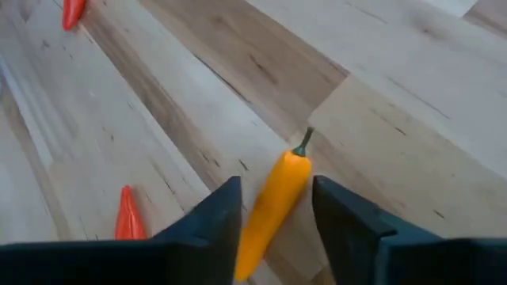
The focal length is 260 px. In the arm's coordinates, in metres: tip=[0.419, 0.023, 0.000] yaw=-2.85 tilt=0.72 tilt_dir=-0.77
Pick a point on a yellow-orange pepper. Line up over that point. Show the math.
Yellow-orange pepper: at (273, 202)
Going straight down, the gripper lands at: (283, 186)
Offset right in the picture ≈ -0.003 m
Offset up in the picture ≈ -0.006 m
Picture right, in the arm's axes = (cos(yaw), sin(yaw)) = (cos(-2.85), sin(-2.85)) = (-0.958, -0.287)
Picture up, in the arm's axes = (-sin(yaw), cos(yaw)) = (0.287, -0.958)
Move = offset right × picture right + offset up × picture up = -0.003 × (-0.958, -0.287) + (-0.006) × (0.287, -0.958) = (0.001, 0.007) m
Goal = tip + move = (0.419, 0.023) + (0.001, 0.007) = (0.420, 0.030) m
Length of the move = √(0.001² + 0.007²) = 0.007 m
Lined up before the move (within 0.02 m)? 0.007 < 0.02, so yes
